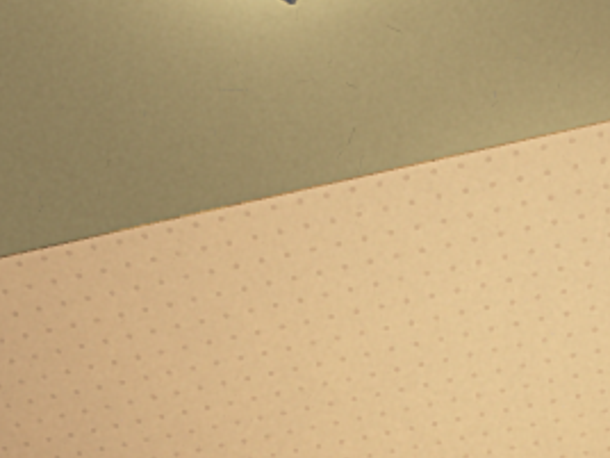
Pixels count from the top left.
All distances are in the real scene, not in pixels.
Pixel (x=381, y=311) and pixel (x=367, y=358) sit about 0.1 meters from each other.
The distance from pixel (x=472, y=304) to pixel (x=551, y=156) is 0.3 meters.
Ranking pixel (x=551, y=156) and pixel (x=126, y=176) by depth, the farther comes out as pixel (x=551, y=156).
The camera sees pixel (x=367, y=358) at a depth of 1.4 meters.
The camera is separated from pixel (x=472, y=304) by 1.4 meters.
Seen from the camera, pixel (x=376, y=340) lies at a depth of 1.4 meters.
